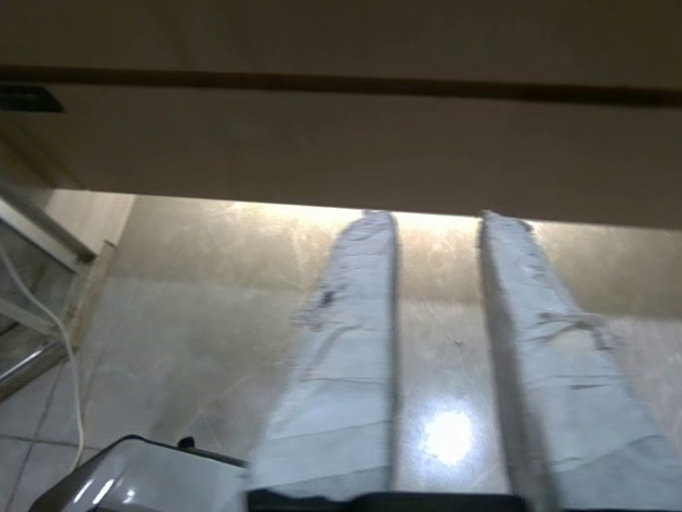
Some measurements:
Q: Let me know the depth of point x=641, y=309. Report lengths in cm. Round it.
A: Point x=641, y=309 sits about 95 cm away.
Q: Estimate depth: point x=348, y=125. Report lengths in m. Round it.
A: The camera is 0.71 m from point x=348, y=125.
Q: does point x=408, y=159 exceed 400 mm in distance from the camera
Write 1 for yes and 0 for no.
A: 1
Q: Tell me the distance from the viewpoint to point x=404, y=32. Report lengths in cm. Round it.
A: About 56 cm.
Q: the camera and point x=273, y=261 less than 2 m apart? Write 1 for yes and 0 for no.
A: 1
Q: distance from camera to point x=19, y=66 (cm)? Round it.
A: I'd estimate 73 cm.
